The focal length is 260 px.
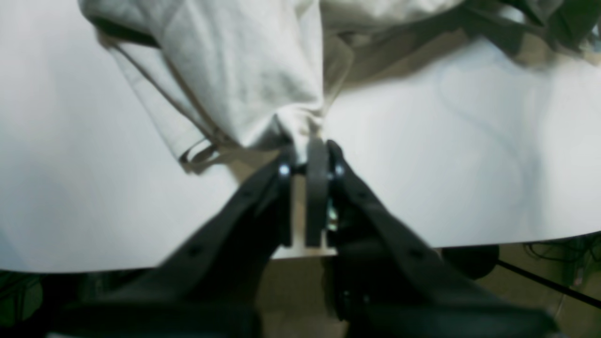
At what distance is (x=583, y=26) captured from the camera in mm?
192

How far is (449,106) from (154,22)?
20.6 centimetres

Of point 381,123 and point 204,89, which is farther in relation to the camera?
point 381,123

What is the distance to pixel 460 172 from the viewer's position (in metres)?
0.201

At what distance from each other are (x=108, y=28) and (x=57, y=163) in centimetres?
9.8

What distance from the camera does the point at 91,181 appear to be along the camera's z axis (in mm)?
175

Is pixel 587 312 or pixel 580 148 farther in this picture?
pixel 587 312

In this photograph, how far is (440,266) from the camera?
6.1 centimetres

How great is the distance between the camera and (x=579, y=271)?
1082mm

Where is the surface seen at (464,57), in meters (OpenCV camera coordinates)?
(0.124, -0.089, 0.197)

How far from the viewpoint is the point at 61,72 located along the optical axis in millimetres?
170

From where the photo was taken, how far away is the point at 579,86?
20.6 centimetres

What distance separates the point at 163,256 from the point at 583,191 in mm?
342

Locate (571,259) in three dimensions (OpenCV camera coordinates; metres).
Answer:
(1.148, 0.378, 1.077)

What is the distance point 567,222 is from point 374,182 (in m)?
0.173

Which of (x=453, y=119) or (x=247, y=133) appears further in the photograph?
(x=453, y=119)

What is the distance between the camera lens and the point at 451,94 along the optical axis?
0.646 feet
